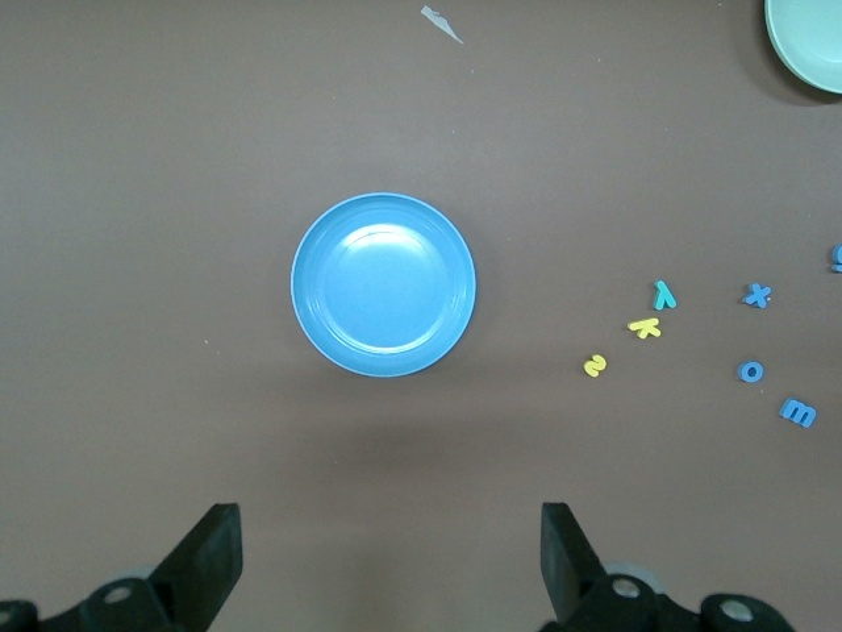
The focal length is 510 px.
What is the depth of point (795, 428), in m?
0.60
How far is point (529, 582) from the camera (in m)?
0.62
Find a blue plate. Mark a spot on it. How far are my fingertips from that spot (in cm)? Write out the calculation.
Where the fingertips would meet: pixel (393, 515), depth ≈ 16.4 cm
Blue plate: pixel (384, 279), depth ≈ 56.2 cm
Forward = object depth - fingertip depth = 56.2 - 16.4 = 39.8 cm
Right of the fingertips ≈ -3.4 cm
Down from the fingertips ≈ -10.9 cm
Straight-line distance = √(forward² + right² + down²) = √(39.8² + (-3.4)² + (-10.9)²) = 41.4 cm
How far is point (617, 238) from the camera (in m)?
0.57
